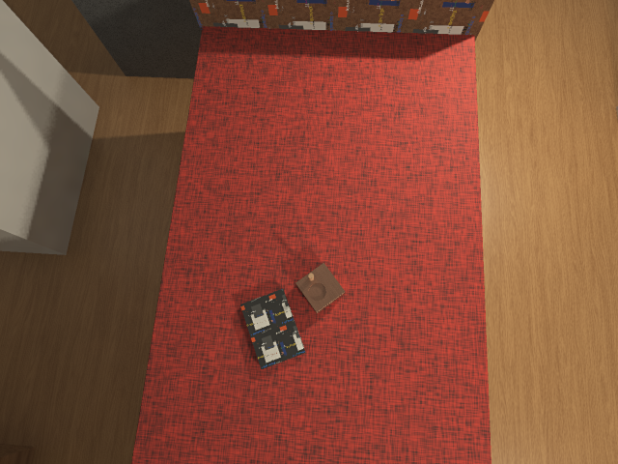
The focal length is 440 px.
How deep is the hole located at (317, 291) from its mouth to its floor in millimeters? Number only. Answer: 6
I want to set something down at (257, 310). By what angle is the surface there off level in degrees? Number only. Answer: 0
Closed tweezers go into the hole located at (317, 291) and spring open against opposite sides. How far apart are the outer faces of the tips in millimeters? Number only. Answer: 45
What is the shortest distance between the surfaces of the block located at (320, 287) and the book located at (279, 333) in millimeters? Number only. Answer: 35
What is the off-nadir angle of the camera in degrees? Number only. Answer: 16
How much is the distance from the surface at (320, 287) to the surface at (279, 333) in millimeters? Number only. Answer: 155
